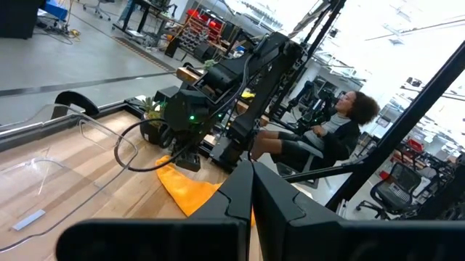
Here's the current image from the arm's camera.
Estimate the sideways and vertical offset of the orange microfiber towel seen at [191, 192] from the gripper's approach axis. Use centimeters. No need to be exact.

You'd move 11cm to the left and 25cm down.

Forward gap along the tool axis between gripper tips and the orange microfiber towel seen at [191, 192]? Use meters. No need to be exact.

0.36m or so.

